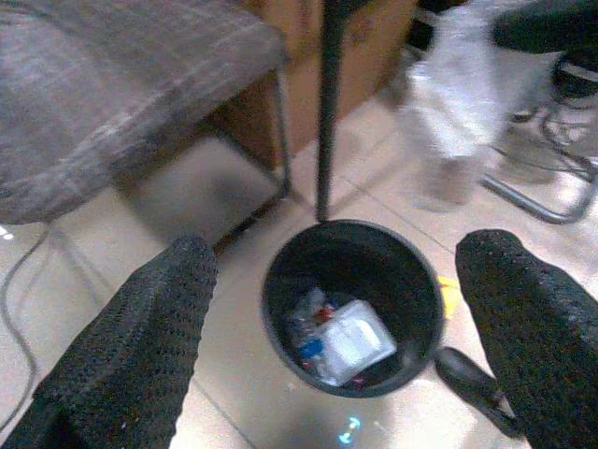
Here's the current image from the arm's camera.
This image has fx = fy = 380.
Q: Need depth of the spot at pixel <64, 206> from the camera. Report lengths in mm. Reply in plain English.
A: The spot at pixel <64, 206> is at a depth of 453 millimetres.
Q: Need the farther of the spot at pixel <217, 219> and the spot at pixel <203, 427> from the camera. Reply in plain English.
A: Between the spot at pixel <217, 219> and the spot at pixel <203, 427>, the one lying at greater depth is the spot at pixel <217, 219>.
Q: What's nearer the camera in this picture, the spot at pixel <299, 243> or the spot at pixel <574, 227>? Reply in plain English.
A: Comparing the spot at pixel <299, 243> with the spot at pixel <574, 227>, the nearer to the camera is the spot at pixel <299, 243>.
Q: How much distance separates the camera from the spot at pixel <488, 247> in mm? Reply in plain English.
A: Seen from the camera, the spot at pixel <488, 247> lies at a depth of 88 millimetres.
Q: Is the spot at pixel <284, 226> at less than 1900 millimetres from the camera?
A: yep
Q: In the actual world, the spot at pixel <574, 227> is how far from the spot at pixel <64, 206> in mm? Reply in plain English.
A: The distance of the spot at pixel <574, 227> from the spot at pixel <64, 206> is about 1010 millimetres.
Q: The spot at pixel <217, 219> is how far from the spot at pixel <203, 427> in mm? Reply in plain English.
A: Measured in 3D, the distance from the spot at pixel <203, 427> to the spot at pixel <217, 219> is 420 millimetres.
